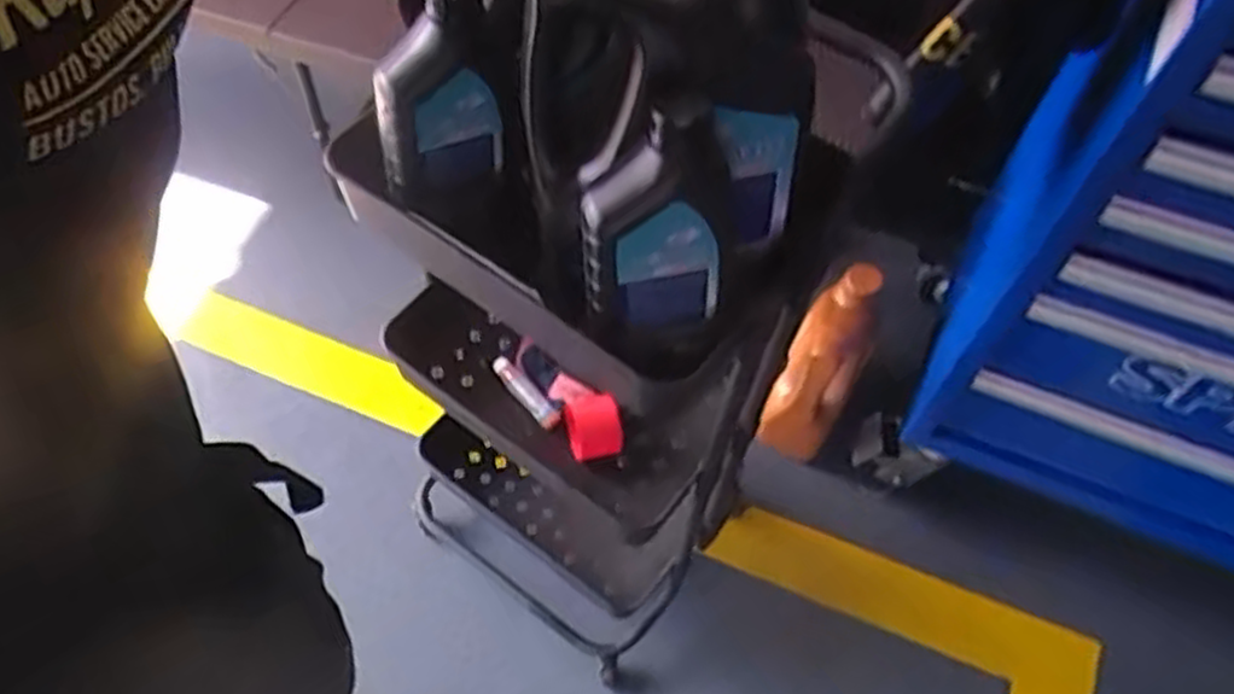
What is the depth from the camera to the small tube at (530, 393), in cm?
106.9
